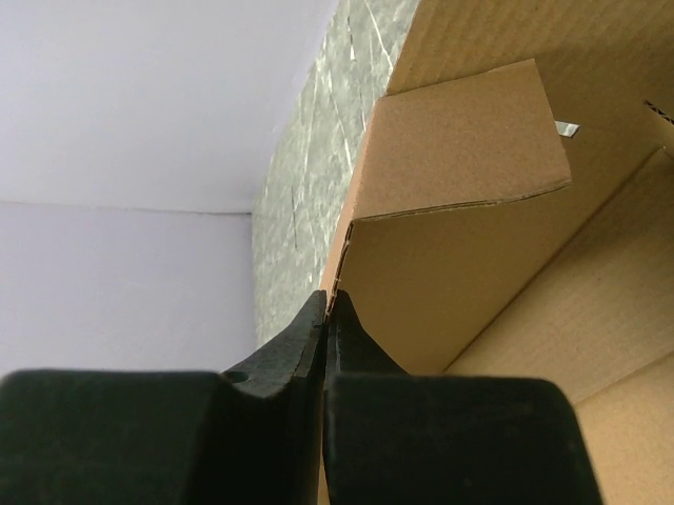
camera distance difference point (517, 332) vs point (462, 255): 38 millimeters.
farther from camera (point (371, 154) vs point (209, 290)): Point (209, 290).
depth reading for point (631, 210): 147 millimeters.
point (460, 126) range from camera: 97 millimeters.
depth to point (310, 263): 507 millimeters.
